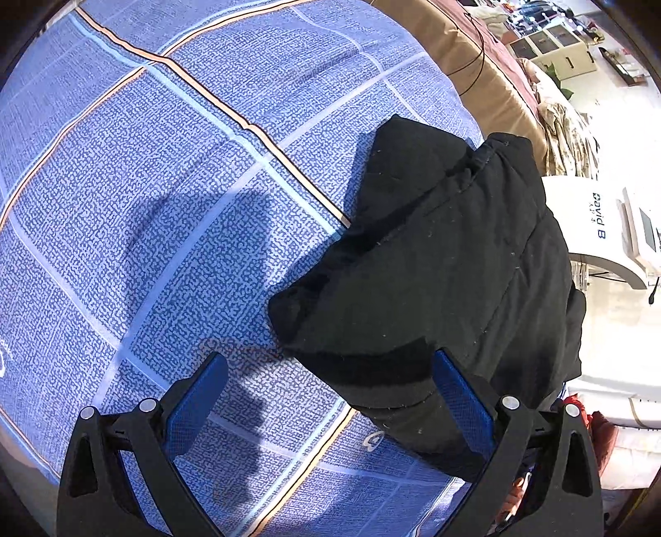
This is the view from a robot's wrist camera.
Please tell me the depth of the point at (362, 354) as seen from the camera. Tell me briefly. About 13.1 cm.
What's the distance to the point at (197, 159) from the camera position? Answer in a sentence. It's about 13.3 cm away.
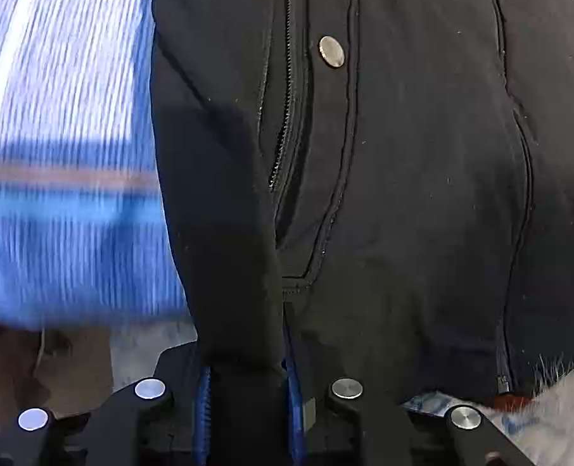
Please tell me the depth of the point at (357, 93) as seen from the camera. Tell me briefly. About 18.9 cm.
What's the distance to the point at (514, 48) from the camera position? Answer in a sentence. It's about 26.9 cm away.
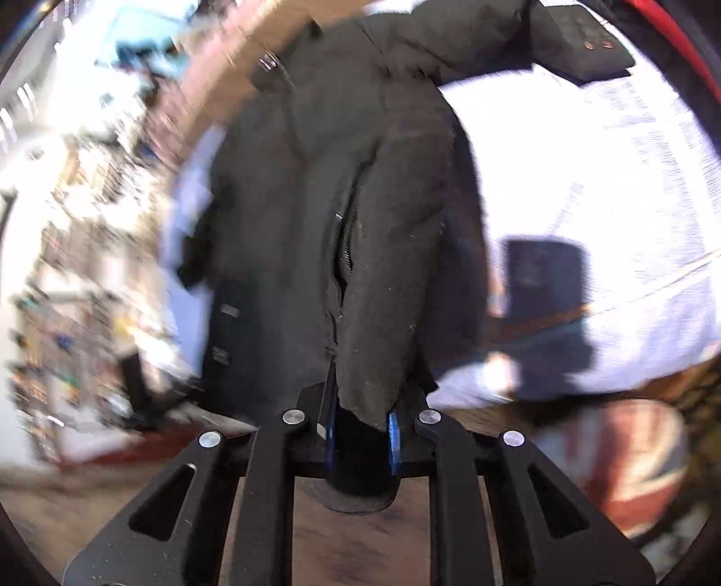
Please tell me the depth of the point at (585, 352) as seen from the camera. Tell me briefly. About 19.1 cm.
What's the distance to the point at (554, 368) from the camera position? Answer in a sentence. It's about 21.1 cm away.
